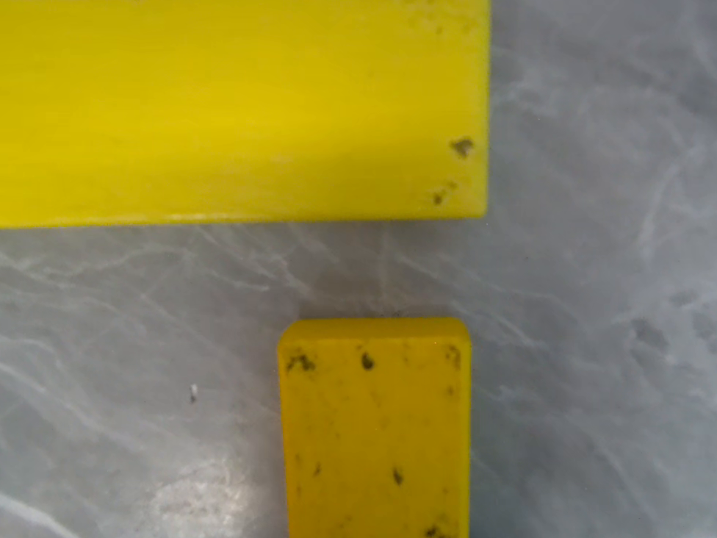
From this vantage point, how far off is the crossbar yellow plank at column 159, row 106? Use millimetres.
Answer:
75 mm.
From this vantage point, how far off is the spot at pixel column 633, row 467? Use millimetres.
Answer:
92 mm.
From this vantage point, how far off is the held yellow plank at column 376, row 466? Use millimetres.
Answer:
78 mm.
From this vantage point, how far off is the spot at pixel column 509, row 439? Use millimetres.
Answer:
93 mm.
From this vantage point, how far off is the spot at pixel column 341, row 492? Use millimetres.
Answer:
78 mm.
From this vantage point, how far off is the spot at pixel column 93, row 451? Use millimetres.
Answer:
97 mm.
